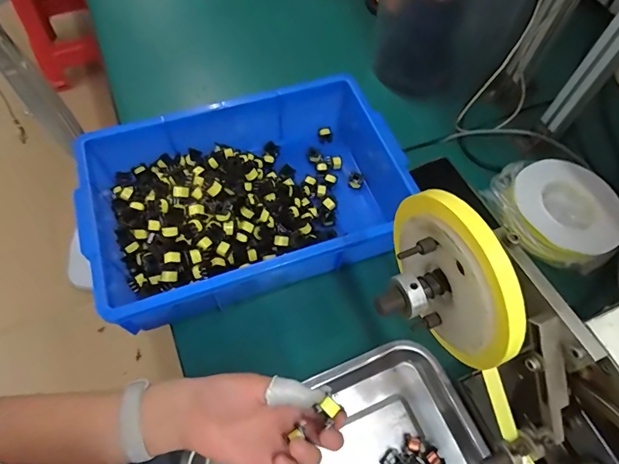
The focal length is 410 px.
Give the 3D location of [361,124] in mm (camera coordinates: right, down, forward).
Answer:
(77, -160, 608)

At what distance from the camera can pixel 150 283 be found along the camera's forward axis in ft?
1.503

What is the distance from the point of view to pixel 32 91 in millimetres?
771

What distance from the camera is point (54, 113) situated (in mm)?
841

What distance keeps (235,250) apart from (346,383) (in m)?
0.196

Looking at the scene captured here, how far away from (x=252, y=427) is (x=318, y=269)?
7.68 inches

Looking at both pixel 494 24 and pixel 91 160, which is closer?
pixel 91 160

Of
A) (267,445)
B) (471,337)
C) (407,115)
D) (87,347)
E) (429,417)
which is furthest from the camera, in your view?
(87,347)

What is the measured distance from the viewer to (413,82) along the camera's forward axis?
0.691 m

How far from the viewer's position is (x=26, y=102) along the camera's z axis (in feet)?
2.635

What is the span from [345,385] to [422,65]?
1.677 ft

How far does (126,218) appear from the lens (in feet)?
1.582

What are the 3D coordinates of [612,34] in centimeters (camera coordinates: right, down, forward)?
(36.3, -23.6, 48.9)

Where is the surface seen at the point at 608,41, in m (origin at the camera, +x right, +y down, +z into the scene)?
(0.363, -0.231, 0.495)

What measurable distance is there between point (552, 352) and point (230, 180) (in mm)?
398

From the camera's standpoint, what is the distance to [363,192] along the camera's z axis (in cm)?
58.3

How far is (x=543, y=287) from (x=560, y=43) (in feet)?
1.663

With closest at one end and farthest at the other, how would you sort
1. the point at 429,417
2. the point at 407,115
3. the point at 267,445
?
1. the point at 267,445
2. the point at 429,417
3. the point at 407,115

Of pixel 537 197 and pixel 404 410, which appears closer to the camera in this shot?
pixel 404 410

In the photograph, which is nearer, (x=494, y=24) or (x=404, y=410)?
(x=404, y=410)

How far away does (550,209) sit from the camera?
535 millimetres

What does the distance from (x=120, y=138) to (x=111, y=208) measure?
86 mm

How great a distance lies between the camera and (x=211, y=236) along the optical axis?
1.463 ft
